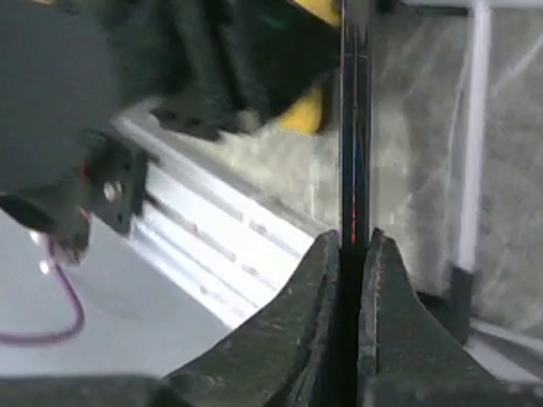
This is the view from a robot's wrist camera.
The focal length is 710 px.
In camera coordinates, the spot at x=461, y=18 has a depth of 311 mm.
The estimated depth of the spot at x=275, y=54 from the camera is 316 mm.
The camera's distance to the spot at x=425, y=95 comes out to 333 mm.
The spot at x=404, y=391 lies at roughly 34 mm from the camera.
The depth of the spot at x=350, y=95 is 129 mm.
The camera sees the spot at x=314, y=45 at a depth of 333 mm.
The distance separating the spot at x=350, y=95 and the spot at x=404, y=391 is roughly 99 mm.
